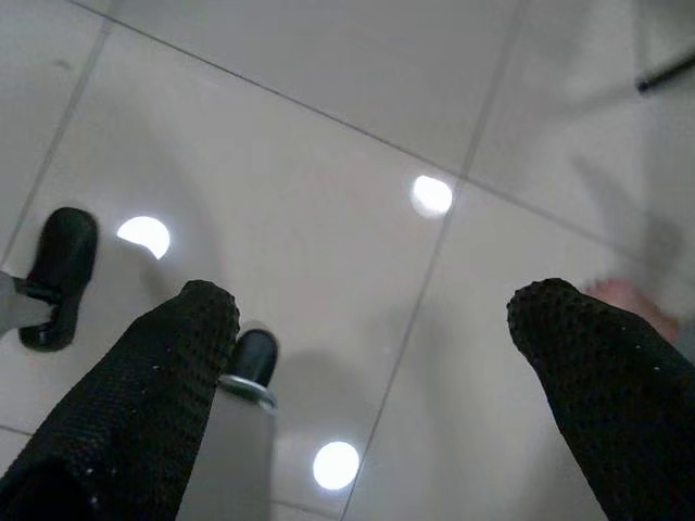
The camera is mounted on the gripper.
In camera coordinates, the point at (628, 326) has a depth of 7.4 centimetres.
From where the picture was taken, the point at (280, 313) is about 61.7 centimetres away.
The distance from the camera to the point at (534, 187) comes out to 69.3 centimetres.
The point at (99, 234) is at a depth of 58.9 centimetres.
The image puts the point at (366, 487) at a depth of 63.9 centimetres.
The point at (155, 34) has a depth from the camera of 59.6 centimetres.
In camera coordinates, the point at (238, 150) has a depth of 61.2 centimetres.
